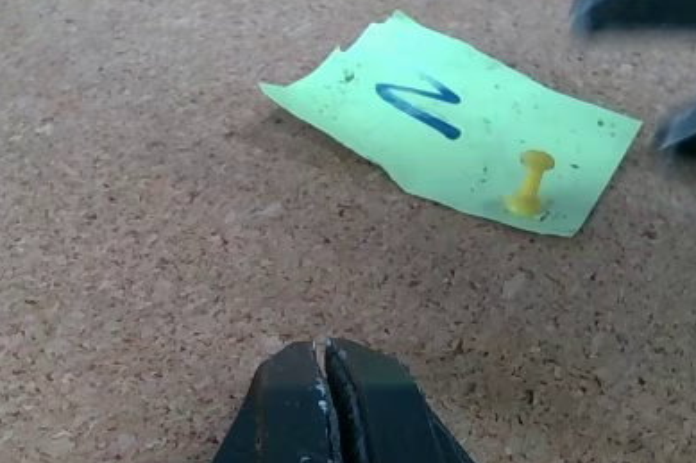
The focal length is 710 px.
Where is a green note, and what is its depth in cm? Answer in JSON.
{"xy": [457, 120], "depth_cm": 17.0}
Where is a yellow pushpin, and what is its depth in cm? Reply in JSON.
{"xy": [528, 181], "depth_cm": 14.9}
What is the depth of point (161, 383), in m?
0.11
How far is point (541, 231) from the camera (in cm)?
14.1
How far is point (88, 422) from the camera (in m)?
0.11
